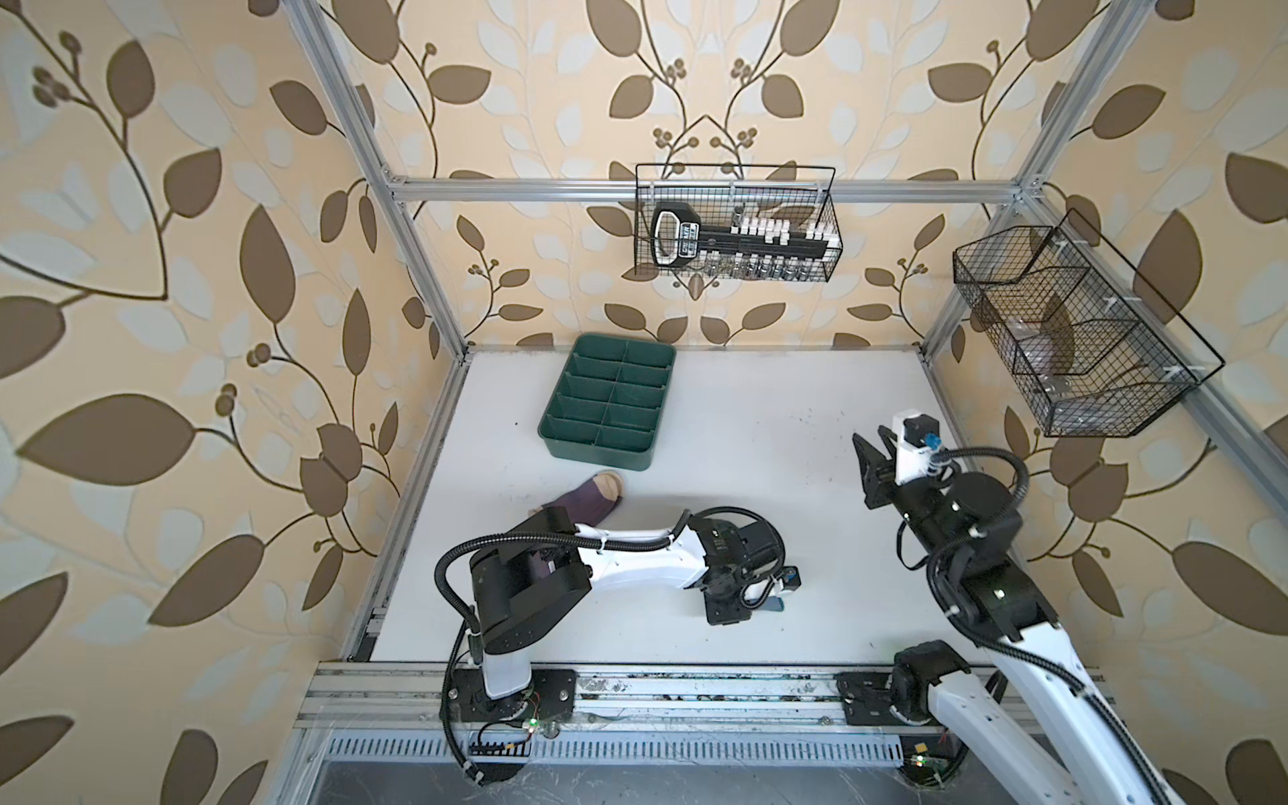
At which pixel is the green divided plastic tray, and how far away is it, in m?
(606, 402), 1.038 m
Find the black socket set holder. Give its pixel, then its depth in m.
(748, 246), 0.847 m
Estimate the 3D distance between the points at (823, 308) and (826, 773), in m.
0.896
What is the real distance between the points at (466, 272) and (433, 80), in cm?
37.7
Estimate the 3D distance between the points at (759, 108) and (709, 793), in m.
1.052
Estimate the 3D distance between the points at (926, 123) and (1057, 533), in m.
0.747
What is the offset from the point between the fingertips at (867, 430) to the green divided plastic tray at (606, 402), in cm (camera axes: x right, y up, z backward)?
-41.1, 3.7, -33.0
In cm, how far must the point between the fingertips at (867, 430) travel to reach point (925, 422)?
13.1
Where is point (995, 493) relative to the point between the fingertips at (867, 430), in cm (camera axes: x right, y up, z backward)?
5.6, -5.4, 19.1
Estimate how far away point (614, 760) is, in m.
0.707
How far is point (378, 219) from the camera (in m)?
0.942
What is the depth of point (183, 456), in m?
0.565
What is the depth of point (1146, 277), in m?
0.678
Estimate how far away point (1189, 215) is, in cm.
65.3
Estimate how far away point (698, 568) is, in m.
0.573
